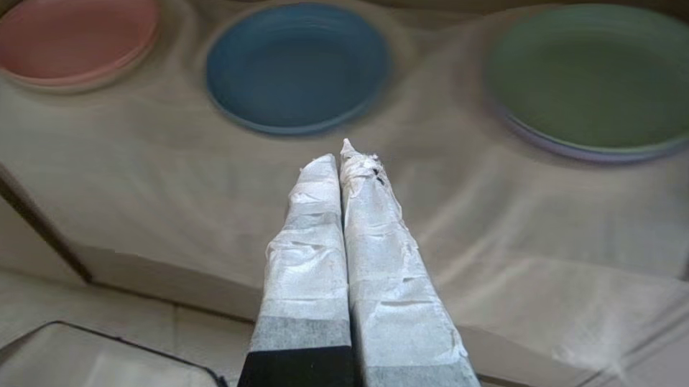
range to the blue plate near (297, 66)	0.519 metres
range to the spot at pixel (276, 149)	0.456 metres
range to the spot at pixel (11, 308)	0.834 metres
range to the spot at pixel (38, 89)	0.481 metres
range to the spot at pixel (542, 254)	0.447 metres
